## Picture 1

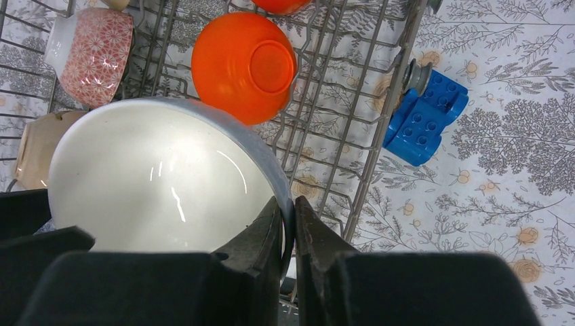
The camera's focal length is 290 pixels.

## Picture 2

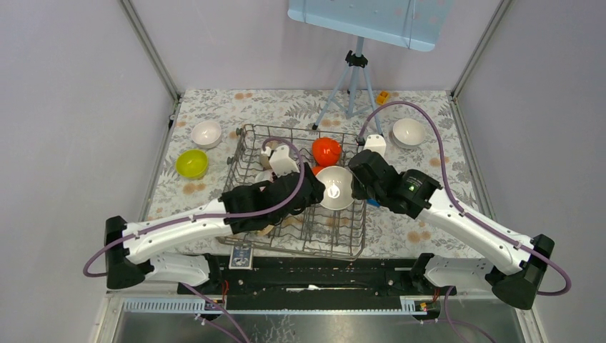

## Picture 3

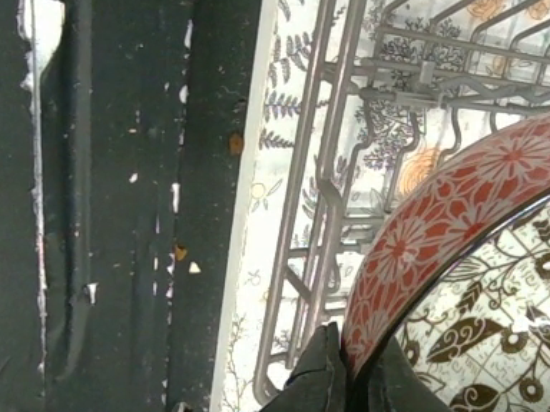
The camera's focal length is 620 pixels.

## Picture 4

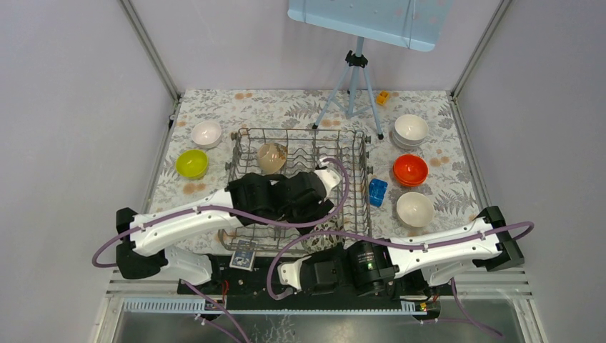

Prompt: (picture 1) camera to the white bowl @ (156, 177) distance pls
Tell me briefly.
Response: 175 millimeters, roughly.

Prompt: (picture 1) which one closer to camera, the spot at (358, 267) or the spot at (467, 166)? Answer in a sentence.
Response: That's the spot at (358, 267).

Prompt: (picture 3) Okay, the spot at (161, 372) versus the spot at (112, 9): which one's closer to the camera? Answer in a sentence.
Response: That's the spot at (112, 9).

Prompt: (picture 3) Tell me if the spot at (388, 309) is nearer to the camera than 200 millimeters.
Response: yep

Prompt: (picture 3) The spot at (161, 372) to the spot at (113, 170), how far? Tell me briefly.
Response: Around 118 millimeters.

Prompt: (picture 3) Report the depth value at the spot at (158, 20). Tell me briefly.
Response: 266 millimeters, roughly.

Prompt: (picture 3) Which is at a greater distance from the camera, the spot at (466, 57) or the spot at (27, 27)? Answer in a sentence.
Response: My answer is the spot at (466, 57).

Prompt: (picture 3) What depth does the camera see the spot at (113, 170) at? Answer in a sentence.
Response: It's about 284 millimeters away.

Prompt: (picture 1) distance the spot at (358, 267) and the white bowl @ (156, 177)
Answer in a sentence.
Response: They're about 168 millimeters apart.

